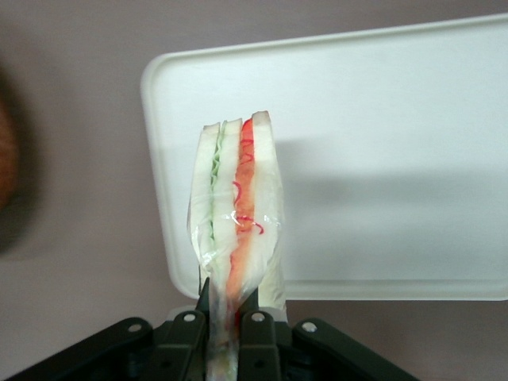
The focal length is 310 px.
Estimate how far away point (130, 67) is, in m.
0.32
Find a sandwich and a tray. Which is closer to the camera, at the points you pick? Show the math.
Sandwich: pixel (236, 215), depth ≈ 15.6 cm
Tray: pixel (380, 119), depth ≈ 29.3 cm
Compare the depths: 15.6 < 29.3
Answer: sandwich
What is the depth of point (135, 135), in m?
0.33
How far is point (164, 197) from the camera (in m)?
0.34
